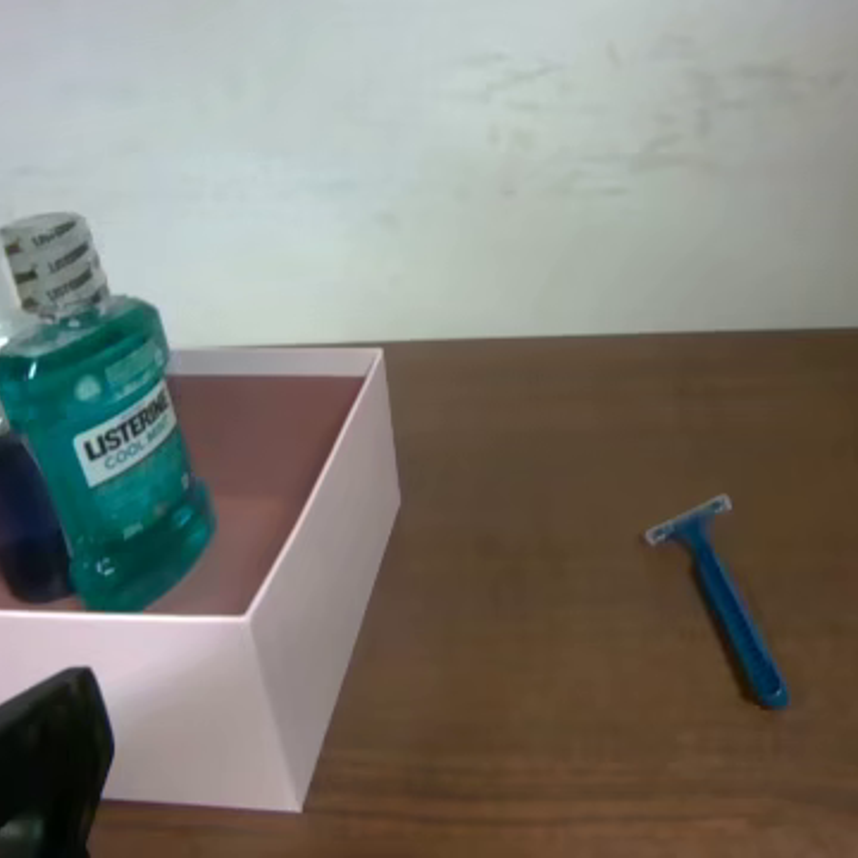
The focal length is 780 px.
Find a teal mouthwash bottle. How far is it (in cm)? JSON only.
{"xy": [82, 382], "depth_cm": 30.2}
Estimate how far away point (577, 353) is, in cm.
59.8
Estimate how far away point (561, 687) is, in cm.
31.1
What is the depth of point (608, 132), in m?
0.551
